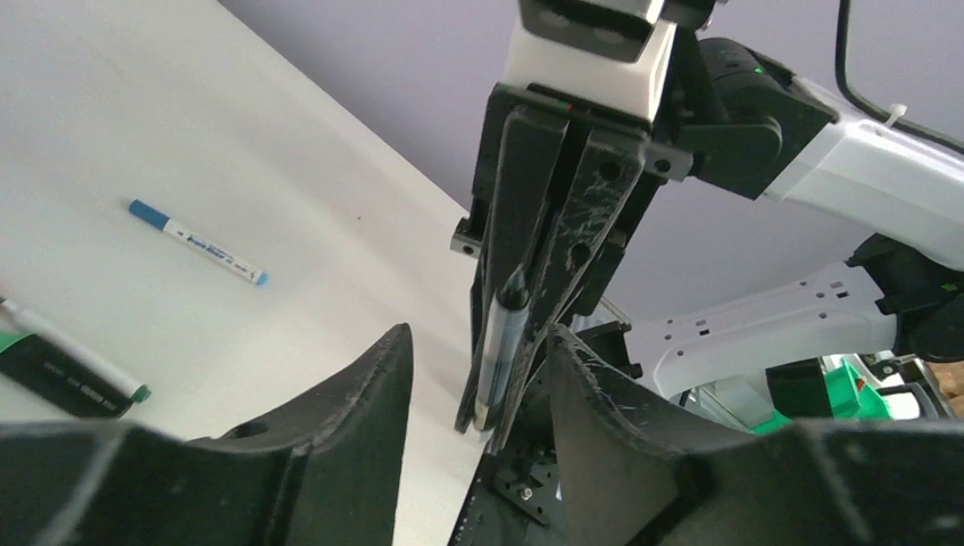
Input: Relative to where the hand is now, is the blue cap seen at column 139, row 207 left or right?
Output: left
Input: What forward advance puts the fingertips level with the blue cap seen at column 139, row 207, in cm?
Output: 22.0
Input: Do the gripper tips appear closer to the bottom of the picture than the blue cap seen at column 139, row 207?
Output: yes
